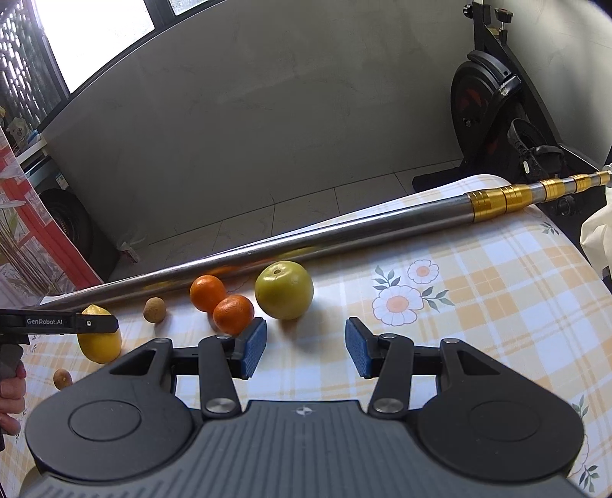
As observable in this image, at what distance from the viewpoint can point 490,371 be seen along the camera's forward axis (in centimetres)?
6.4

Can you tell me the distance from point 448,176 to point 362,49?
0.628 m

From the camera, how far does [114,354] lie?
0.247m

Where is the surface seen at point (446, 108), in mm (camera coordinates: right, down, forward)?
(631, -642, 1038)

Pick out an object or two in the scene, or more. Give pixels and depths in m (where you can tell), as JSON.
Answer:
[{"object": "small brown fruit", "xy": [62, 378]}, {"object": "smaller mandarin", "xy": [233, 314], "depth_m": 0.224}]

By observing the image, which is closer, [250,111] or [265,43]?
[265,43]

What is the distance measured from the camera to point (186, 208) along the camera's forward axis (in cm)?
139.4

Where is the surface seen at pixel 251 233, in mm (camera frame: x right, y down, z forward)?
(-239, -91, 1274)

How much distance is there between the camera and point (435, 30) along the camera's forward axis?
811 mm

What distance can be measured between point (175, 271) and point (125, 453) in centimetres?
29.0

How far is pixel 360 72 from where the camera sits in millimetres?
973

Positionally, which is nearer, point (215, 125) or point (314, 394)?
point (314, 394)

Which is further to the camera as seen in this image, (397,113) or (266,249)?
(397,113)

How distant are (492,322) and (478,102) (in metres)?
0.908

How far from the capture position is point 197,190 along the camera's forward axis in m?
1.332

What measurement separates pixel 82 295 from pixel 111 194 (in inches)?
49.84

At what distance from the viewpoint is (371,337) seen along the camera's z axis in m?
0.103

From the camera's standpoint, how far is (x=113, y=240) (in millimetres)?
1509
